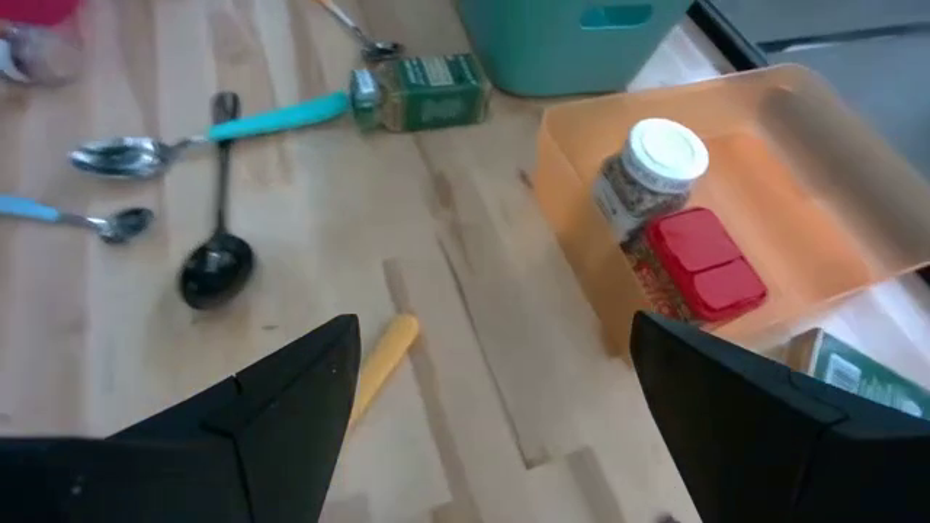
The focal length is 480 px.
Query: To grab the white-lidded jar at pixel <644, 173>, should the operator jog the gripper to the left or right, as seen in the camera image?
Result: Right
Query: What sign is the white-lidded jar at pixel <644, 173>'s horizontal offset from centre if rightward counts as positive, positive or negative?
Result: Positive
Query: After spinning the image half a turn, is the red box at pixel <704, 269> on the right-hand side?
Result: No
